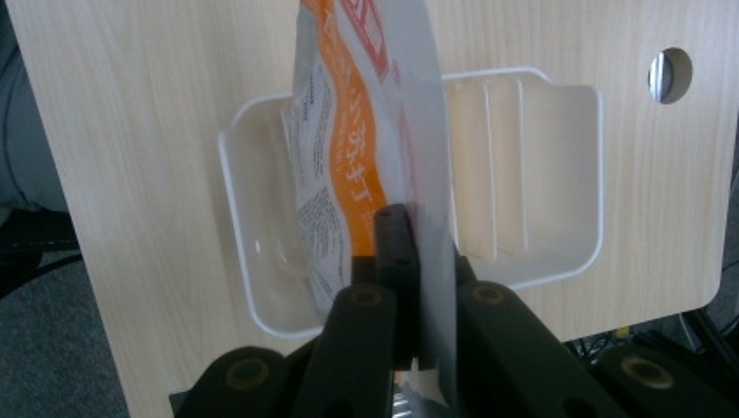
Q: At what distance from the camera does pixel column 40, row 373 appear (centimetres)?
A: 85.7 centimetres
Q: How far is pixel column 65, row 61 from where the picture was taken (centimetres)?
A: 25.4 centimetres
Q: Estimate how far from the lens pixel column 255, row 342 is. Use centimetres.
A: 32.2 centimetres
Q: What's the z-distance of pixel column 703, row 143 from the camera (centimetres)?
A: 37.9 centimetres
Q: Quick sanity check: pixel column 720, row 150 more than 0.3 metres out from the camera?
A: Yes
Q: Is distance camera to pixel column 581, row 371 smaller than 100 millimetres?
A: Yes
